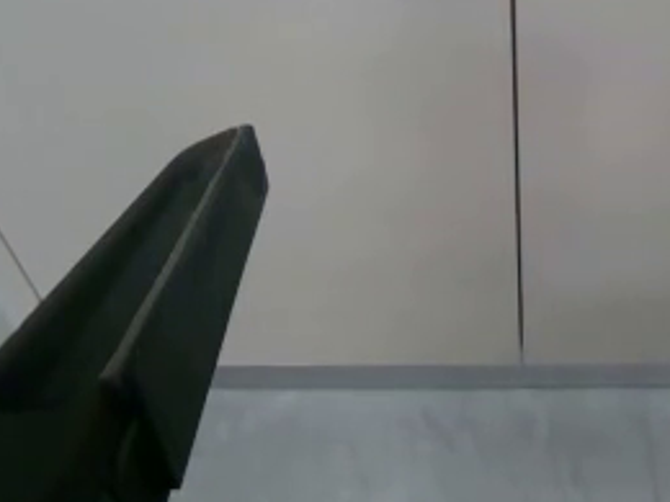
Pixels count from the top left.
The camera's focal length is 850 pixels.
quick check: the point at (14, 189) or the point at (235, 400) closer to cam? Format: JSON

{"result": "point at (14, 189)"}

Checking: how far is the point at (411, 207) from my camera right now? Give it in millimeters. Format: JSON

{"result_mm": 585}

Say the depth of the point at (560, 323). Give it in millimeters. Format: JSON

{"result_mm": 661}

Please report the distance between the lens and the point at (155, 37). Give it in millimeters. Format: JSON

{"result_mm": 512}

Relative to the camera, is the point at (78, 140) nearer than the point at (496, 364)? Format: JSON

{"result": true}

